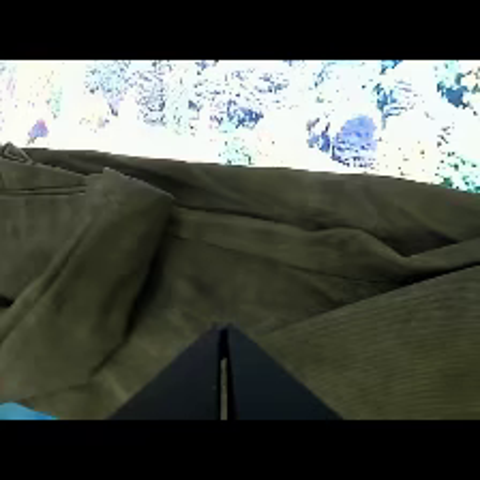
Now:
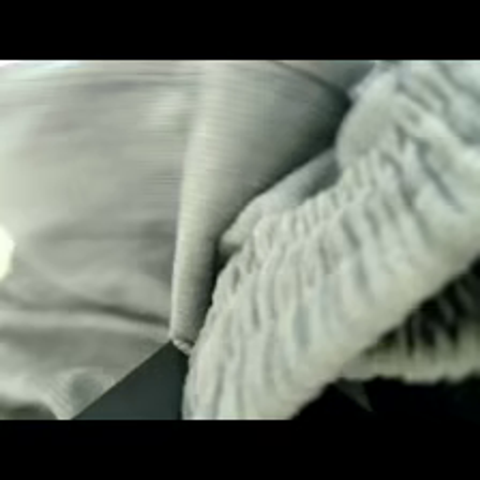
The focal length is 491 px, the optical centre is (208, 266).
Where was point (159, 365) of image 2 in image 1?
on the gripper
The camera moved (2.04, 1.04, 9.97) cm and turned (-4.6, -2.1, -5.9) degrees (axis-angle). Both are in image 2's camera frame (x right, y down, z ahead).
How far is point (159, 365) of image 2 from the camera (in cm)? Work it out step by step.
Match in image 1: it moves with the camera, so can't triangulate
Depth ≈ 12.8 cm
